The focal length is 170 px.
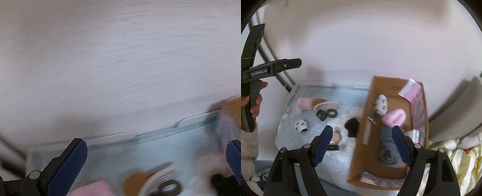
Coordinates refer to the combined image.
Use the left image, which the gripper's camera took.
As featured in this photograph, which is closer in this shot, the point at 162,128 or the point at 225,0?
the point at 225,0

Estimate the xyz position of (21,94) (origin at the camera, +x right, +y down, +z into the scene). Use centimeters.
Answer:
(-17.8, -0.5, 25.8)

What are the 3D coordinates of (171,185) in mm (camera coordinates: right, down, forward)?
(98, 183, 299)

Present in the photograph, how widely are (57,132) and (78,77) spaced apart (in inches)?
6.79

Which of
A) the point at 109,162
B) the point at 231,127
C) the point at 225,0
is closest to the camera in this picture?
the point at 225,0

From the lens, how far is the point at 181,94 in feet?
1.025

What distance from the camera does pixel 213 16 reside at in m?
0.191

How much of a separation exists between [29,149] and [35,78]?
239 mm

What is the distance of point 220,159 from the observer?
1.015 ft

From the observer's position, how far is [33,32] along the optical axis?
0.183m

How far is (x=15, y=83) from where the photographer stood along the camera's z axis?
0.778ft

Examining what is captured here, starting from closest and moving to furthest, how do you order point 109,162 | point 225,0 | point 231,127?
1. point 225,0
2. point 231,127
3. point 109,162

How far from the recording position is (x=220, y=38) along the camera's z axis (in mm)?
220

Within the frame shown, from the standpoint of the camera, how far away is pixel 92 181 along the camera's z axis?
1.101 feet

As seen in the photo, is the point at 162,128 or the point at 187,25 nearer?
the point at 187,25

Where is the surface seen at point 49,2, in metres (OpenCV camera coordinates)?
(-0.089, -0.109, 0.158)

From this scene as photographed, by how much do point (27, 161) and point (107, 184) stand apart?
0.219 meters

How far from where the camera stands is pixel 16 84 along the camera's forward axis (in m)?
0.240

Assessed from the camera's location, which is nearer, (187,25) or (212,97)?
(187,25)

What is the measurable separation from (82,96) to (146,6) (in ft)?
0.585

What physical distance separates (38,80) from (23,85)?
3.3cm

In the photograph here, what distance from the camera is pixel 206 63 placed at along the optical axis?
26.0 cm

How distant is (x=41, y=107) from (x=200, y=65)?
300 mm
